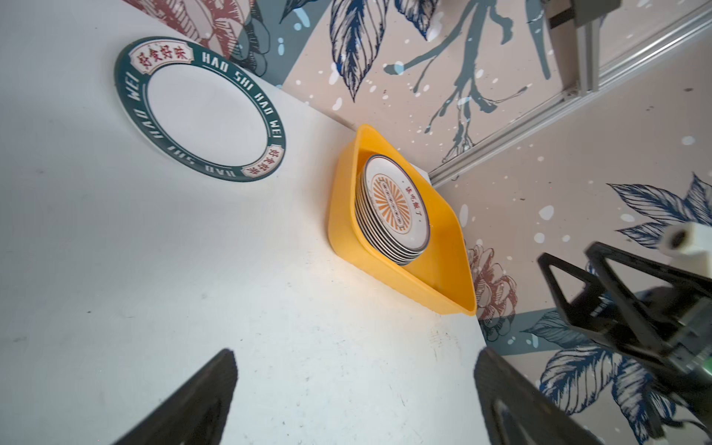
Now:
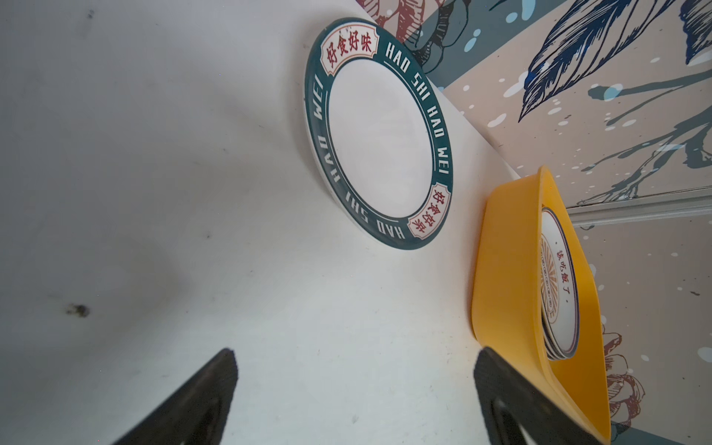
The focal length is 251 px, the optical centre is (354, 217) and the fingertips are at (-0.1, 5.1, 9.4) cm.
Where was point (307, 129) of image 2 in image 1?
[118, 103]
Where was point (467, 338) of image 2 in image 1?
[329, 254]
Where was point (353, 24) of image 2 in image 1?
[162, 41]
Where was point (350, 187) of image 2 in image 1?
[174, 143]
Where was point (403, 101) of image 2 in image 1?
[230, 92]
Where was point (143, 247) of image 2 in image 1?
out of view
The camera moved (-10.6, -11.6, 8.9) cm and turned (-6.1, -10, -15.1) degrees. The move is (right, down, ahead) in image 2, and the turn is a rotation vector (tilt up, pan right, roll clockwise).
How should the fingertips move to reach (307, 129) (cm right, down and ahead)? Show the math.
Match in image 1: (118, 103)
Lens distortion: small
Corrected for the turn = (118, 103) rotated by (6.1, 10, 15.1) degrees = (214, 36)
Parallax in x = 214 - 307 = -93 px
Pixels from centre = 214 - 354 = -140 px
Depth = (focal length * move right - pixels from centre * move ahead) / parallax = (251 * (-10.6) - (-140) * 8.9) / (-93) = (-2660.6 - (-1246)) / (-93) = -1414.6 / (-93) = 15.2 cm
Right of the camera ≈ -2.9 cm
Down from the camera ≈ -5.0 cm
From the fingertips = (right, down, depth) - fingertips = (-2.9, -5.0, 15.2) - (-0.1, 5.1, 9.4) = (-2.8, -10.1, 5.8) cm
Between the fingers? no
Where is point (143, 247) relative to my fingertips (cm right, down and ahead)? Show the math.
Match in image 1: out of view, so can't triangulate
Depth by eye ≈ 10.7 cm
Right of the camera = (x - centre x) * depth / focal length = (143 - 354) * 10.7 / 251 = -9.0 cm
Down from the camera = (y - centre y) * depth / focal length = (247 - 217) * 10.7 / 251 = 1.3 cm
From the fingertips = (right, down, depth) - fingertips = (-9.0, 1.3, 10.7) - (-0.1, 5.1, 9.4) = (-8.9, -3.8, 1.3) cm
Between the fingers? no
